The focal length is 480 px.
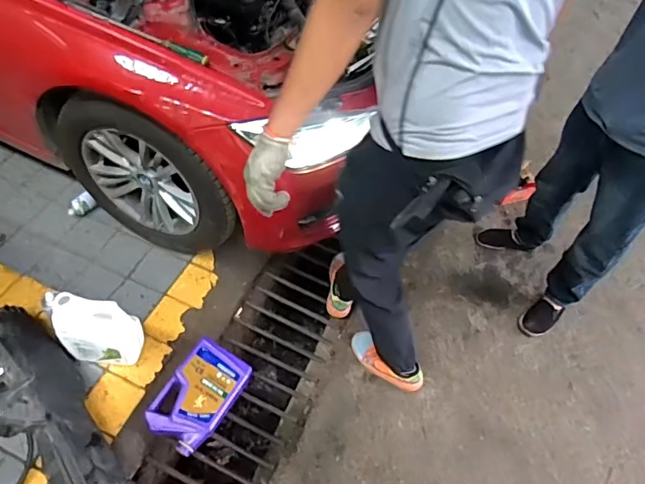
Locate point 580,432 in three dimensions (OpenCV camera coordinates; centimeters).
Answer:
(84.2, 62.1, 157.5)

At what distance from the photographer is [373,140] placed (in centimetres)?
99.3

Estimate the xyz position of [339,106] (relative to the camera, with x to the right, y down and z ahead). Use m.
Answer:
(0.049, -0.388, 1.379)

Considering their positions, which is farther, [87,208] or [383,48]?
[87,208]

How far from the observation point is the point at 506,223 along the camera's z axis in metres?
2.201

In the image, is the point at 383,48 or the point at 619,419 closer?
the point at 383,48

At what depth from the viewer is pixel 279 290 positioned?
6.159 ft

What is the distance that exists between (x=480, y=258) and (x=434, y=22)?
1.398 metres

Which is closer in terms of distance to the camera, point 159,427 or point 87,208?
point 159,427

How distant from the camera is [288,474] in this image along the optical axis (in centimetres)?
146.4

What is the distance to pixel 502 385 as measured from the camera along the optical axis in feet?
5.498

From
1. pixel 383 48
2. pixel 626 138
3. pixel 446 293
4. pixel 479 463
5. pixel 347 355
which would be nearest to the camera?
pixel 383 48

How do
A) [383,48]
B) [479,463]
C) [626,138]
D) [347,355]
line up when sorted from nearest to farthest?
[383,48] → [626,138] → [479,463] → [347,355]

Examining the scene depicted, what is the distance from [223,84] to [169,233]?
0.666m

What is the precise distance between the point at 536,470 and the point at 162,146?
1.497 meters

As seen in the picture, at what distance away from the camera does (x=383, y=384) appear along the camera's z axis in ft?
5.318

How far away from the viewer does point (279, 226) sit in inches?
66.48

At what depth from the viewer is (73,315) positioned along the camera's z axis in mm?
1374

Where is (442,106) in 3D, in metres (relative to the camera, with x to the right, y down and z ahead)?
(0.212, -0.239, 0.854)

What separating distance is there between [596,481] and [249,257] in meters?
1.341

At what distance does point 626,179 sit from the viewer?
133.9 cm

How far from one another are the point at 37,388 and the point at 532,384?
4.998ft

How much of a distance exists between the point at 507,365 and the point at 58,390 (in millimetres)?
1428
